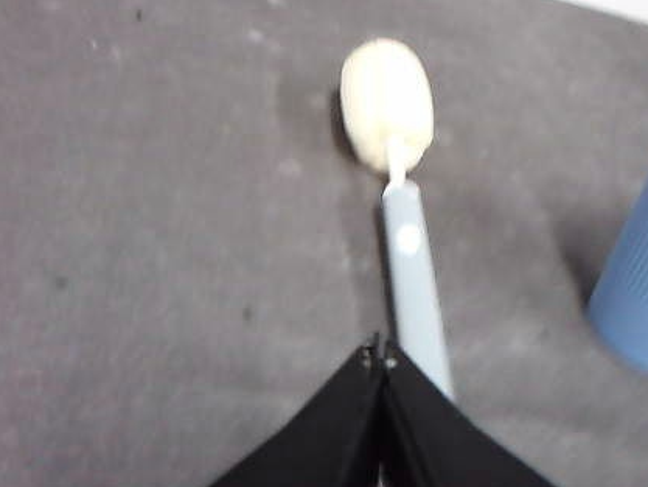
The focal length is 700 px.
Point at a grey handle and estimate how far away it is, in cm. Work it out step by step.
Pixel: (409, 259)
Edge pixels: (394, 295), (435, 289)
Span in the image = √((435 - 394)² + (295 - 289)²) = 41 px
Real span ≈ 1.9 cm
Distance = focal length × real span / span in the image = 700 × 1.9 / 41 = 32.4 cm
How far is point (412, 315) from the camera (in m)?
0.30
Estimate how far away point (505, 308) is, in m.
0.35
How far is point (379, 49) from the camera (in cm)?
40.5
